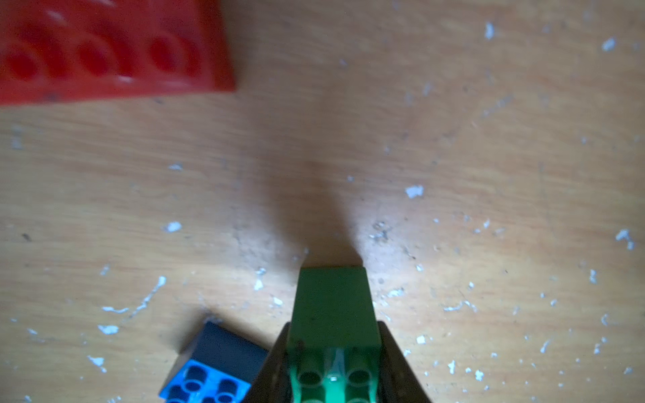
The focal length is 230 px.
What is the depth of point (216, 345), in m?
0.11
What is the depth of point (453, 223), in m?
0.10
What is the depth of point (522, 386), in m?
0.17
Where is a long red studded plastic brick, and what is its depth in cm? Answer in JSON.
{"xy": [81, 49], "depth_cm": 5.4}
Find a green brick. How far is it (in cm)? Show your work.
Pixel: (334, 336)
Edges: (289, 334), (379, 334)
Apparent size = 379 - 289 = 90 px
Actual size ≈ 3.0 cm
Distance from the camera = focal length × actual size / apparent size = 230 × 3.0 / 90 = 7.7 cm
